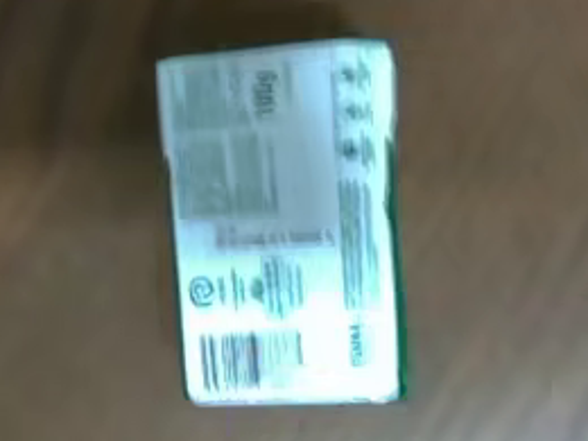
What's the grasp width for the green packet @ [279, 114], in cm? Number only.

5

